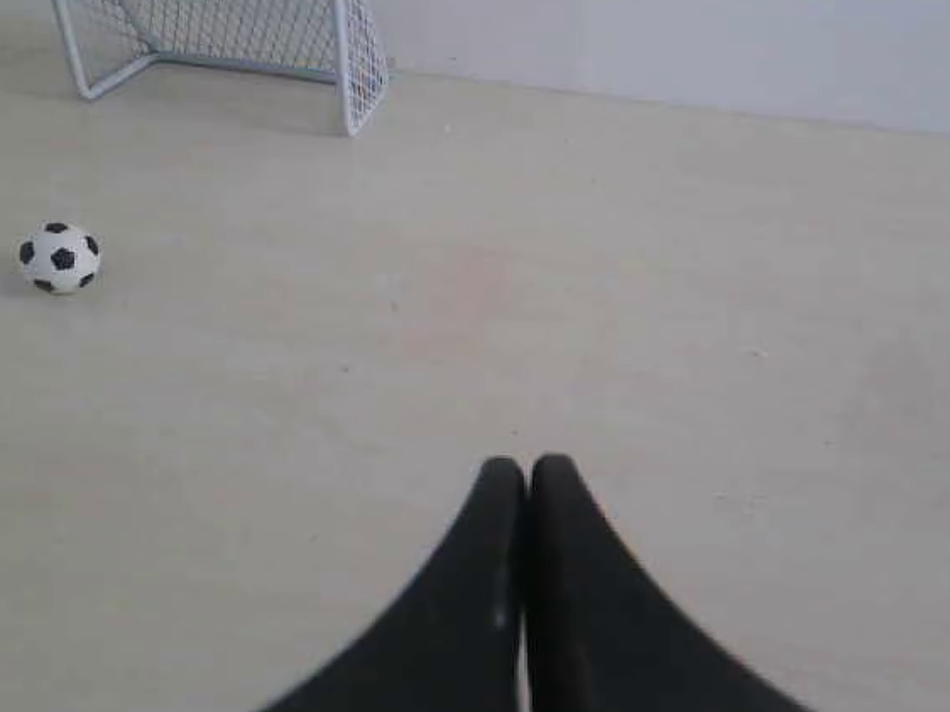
Q1. From the jaws, how far left or right is the ball near (60, 257) in centimetres?
A1. left 22.5

Q2. Given the gripper's current pointing direction, how far ahead of the fingertips is the ball near (60, 257) in centimetres? Number only.
A2. 28.7

